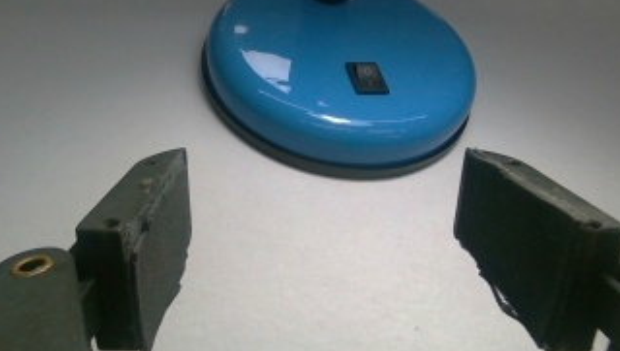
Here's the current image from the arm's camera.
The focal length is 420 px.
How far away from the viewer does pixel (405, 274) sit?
162 mm
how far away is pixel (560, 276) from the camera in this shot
75 mm
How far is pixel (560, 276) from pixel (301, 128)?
117 mm
